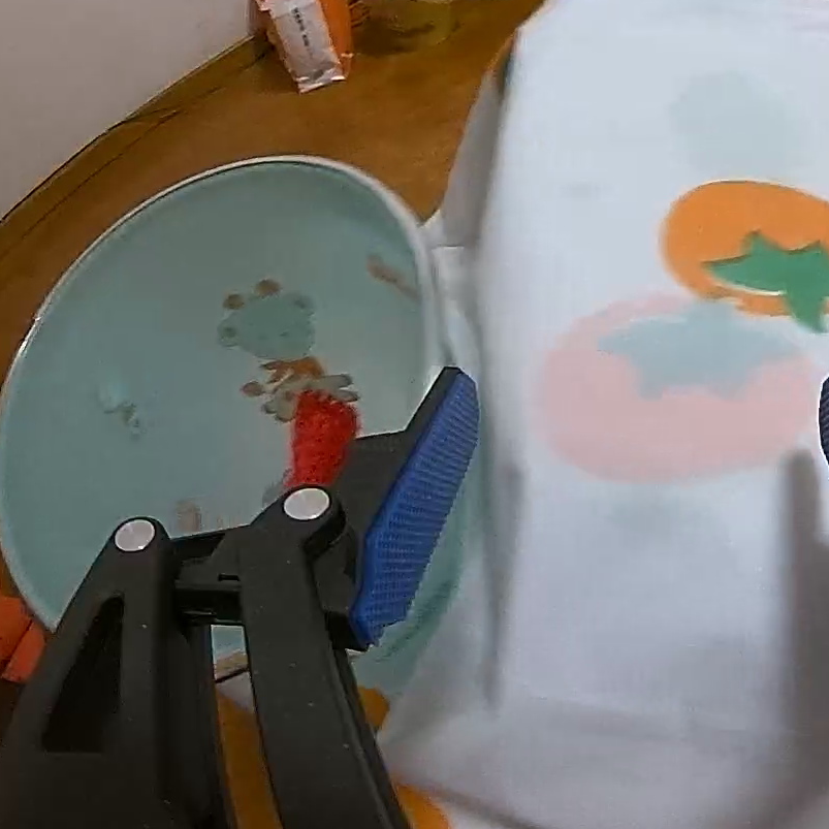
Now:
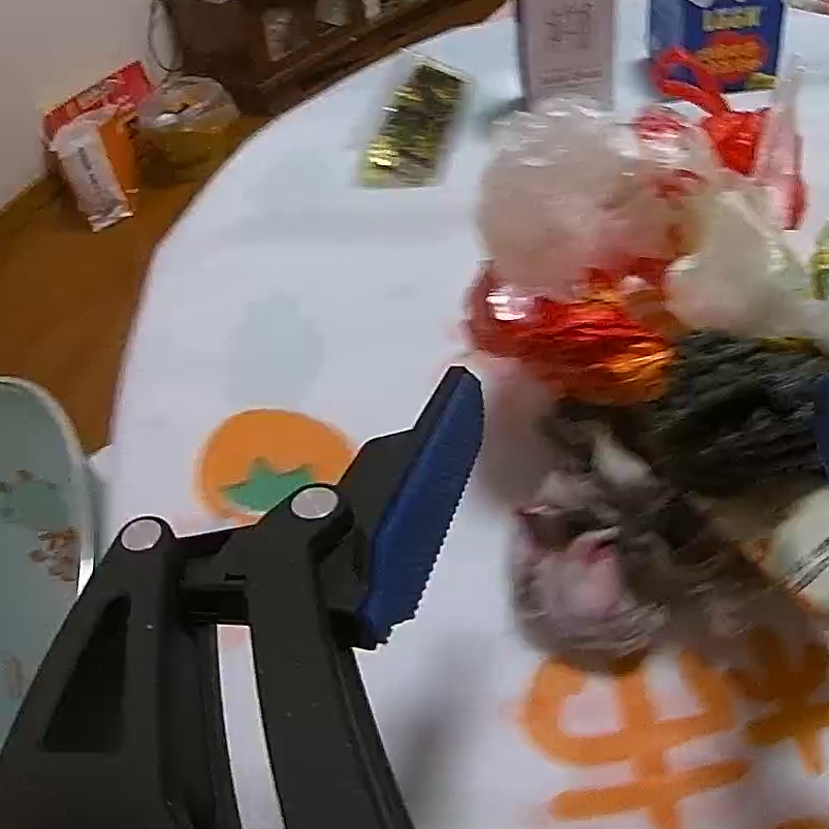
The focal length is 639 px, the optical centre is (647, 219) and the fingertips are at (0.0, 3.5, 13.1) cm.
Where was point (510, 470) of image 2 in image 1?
out of view
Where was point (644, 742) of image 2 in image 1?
out of view
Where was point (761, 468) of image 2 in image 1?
out of view
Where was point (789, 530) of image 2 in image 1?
out of view
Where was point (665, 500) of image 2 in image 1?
out of view
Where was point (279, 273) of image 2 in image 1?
[720, 53]
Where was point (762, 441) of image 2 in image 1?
out of view
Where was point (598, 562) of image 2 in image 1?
out of view
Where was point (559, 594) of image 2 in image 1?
out of view
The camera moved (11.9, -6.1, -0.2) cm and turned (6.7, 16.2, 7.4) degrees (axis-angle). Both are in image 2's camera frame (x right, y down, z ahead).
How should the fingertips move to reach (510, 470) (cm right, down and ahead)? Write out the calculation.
Same point in image 1: out of view, so can't triangulate
Depth by eye ≈ 19.9 cm
Right of the camera ≈ -4.6 cm
Down from the camera ≈ 8.4 cm
Offset = (right, down, depth) - fingertips = (-4.6, 8.4, 19.9) - (0.0, 3.5, 13.1) = (-4.6, 4.9, 6.8) cm
Would the fingertips close on that exact spot? no
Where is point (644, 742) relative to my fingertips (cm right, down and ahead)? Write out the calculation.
Same point in image 1: out of view, so can't triangulate
Depth by eye ≈ 12.6 cm
Right of the camera ≈ -0.1 cm
Down from the camera ≈ 13.8 cm
Offset = (right, down, depth) - fingertips = (-0.1, 13.8, 12.6) - (0.0, 3.5, 13.1) = (-0.1, 10.3, -0.5) cm
Would the fingertips close on that exact spot? no
